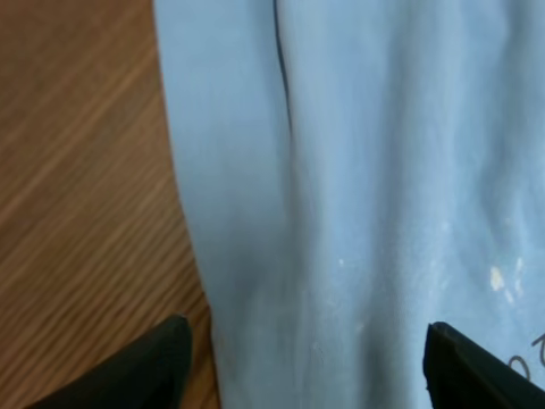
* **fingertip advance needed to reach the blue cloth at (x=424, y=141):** 11 cm
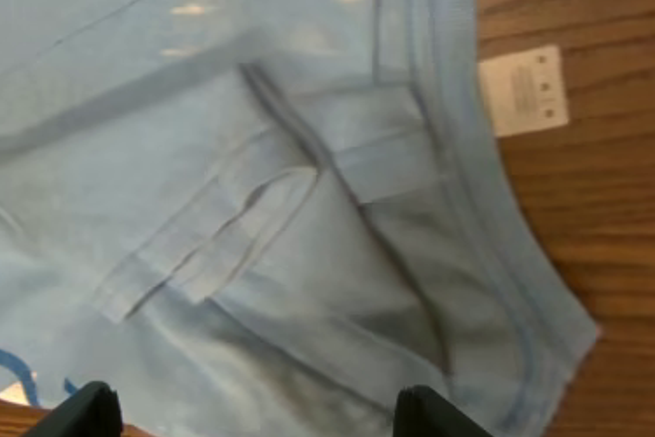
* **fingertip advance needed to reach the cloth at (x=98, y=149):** 15 cm
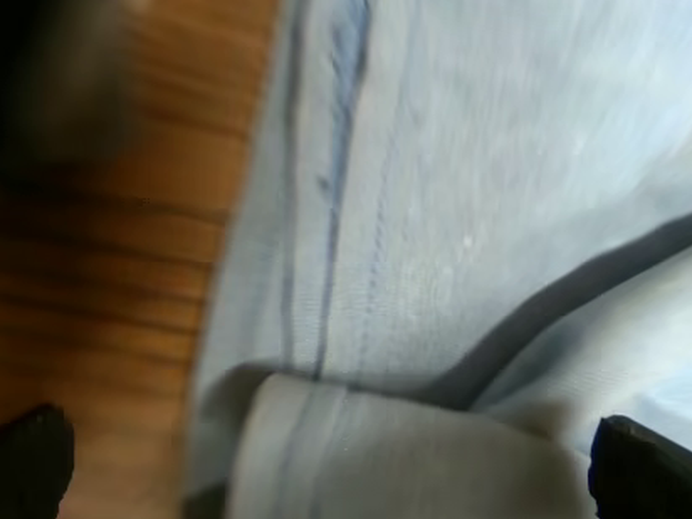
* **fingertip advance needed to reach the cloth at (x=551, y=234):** 5 cm
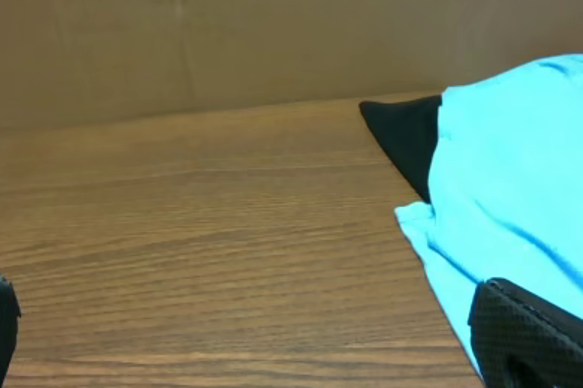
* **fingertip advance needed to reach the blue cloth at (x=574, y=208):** 23 cm
